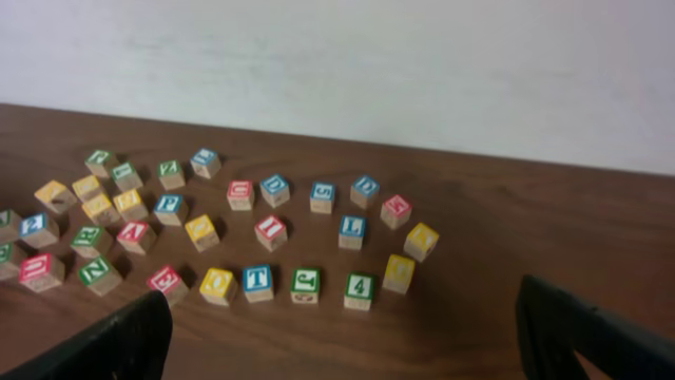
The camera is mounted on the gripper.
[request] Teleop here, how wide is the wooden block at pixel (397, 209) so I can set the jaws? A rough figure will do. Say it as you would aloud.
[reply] four centimetres
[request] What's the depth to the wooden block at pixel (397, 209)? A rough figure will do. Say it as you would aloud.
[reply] forty-six centimetres
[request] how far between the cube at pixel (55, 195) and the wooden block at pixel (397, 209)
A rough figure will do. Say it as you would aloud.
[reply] forty-seven centimetres
